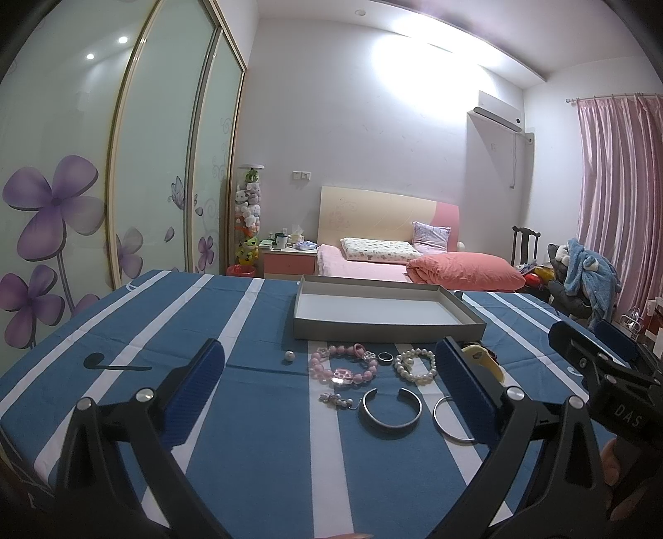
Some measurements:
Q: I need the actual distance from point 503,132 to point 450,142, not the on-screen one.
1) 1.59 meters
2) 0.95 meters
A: 2)
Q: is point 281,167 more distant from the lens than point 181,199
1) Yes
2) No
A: 1)
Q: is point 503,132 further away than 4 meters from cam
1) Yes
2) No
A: 2)
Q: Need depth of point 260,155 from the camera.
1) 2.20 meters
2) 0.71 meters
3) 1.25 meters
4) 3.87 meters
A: 1)
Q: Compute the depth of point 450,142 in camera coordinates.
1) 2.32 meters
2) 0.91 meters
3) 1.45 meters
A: 1)
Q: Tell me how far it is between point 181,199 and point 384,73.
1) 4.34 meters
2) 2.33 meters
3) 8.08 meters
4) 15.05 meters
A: 2)
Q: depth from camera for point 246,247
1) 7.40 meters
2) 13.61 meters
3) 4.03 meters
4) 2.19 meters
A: 4)
